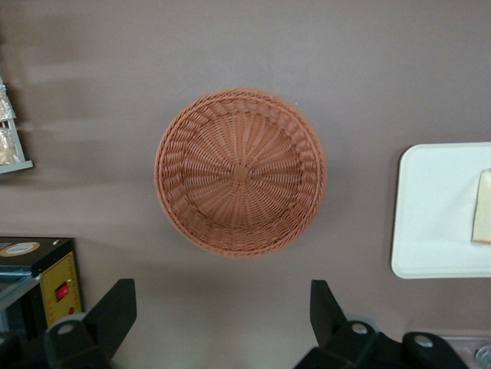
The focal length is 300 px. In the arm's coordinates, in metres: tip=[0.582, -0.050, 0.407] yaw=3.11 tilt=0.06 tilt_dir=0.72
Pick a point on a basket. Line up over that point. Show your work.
Basket: pixel (241, 171)
Going straight down, the gripper lands at: (249, 172)
Offset right in the picture ≈ -0.015 m
Offset up in the picture ≈ 0.004 m
Picture right, in the arm's axes = (cos(yaw), sin(yaw)) = (cos(3.11), sin(3.11)) = (-1.000, 0.032)
Picture up, in the arm's axes = (-sin(yaw), cos(yaw)) = (-0.032, -1.000)
Move = offset right × picture right + offset up × picture up = -0.015 × (-1.000, 0.032) + 0.004 × (-0.032, -1.000) = (0.015, -0.004) m
Goal = tip + move = (0.582, -0.050) + (0.015, -0.004) = (0.597, -0.054) m
Length of the move = √(0.015² + (-0.004)²) = 0.016 m
Lined up already (within 0.02 m)? 0.016 < 0.02, so yes
